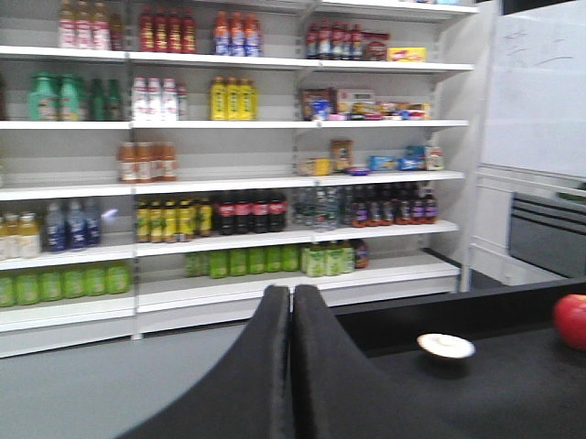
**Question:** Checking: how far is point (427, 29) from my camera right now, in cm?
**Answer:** 268.0 centimetres.

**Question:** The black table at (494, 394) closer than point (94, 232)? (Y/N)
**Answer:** Y.

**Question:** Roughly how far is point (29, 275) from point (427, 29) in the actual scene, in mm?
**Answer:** 2480 millimetres.

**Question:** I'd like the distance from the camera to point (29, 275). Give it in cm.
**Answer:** 208.7 centimetres.

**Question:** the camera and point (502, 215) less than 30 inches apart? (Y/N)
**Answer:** N.

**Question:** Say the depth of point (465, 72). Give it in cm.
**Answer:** 268.1 centimetres.

